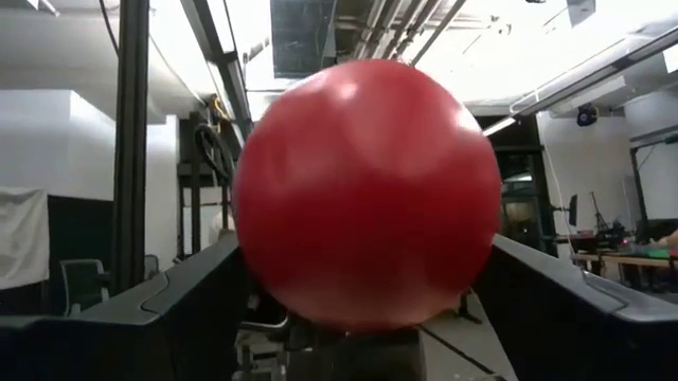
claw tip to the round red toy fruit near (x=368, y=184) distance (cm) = 4.2
